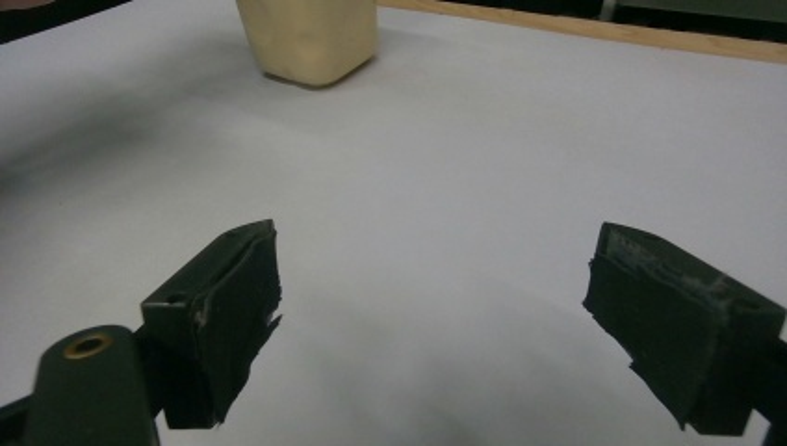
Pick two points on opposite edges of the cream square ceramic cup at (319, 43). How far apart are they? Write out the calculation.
Real size ≈ 9.5 cm
Edges: (251, 43), (375, 43)
Size in pixels = 375 − 251 = 124 px
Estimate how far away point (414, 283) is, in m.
0.177
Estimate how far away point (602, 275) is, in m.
0.089
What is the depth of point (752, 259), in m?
0.172
